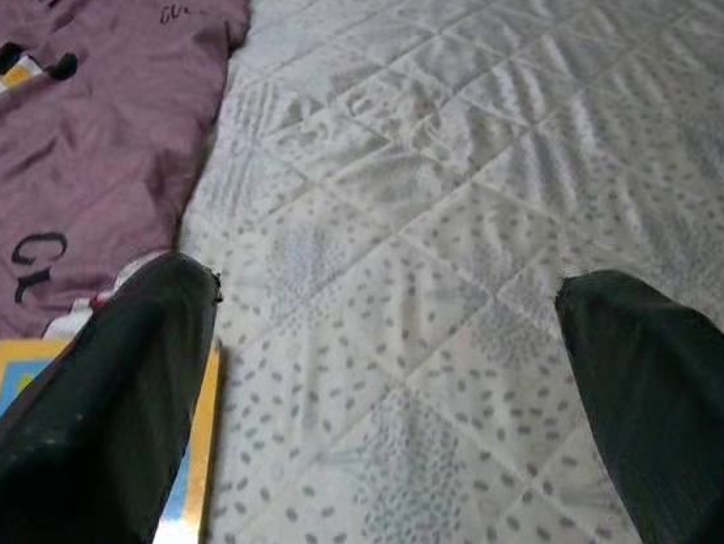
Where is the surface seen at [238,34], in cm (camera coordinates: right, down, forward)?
(-15.2, -29.1, 64.2)

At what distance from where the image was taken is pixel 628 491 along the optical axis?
3.30 inches

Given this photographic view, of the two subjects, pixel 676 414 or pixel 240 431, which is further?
pixel 240 431

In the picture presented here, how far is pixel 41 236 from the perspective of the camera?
0.425 metres

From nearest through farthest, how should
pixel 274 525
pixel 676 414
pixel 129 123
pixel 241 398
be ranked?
pixel 676 414
pixel 274 525
pixel 241 398
pixel 129 123

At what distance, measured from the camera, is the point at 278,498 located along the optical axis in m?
0.316

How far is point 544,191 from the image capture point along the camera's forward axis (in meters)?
0.461

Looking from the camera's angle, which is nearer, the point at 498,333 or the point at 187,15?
the point at 498,333

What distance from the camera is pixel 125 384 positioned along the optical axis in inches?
2.49

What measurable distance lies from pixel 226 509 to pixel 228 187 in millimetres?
282

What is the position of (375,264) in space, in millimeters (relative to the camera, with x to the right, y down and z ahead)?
(10, -6, 420)

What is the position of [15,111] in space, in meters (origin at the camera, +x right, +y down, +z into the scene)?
(-0.369, -0.170, 0.550)

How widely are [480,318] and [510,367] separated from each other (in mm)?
41

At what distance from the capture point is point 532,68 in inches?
22.73

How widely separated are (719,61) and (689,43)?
43 millimetres

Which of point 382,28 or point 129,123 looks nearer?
point 129,123

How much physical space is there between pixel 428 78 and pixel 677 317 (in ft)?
1.788

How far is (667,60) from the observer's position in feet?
1.892

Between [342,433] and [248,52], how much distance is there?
19.20 inches

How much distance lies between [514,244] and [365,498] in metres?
0.224

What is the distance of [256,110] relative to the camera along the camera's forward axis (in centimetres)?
55.9

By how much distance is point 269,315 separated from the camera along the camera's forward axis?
396 mm

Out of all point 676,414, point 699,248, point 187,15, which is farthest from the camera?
point 187,15
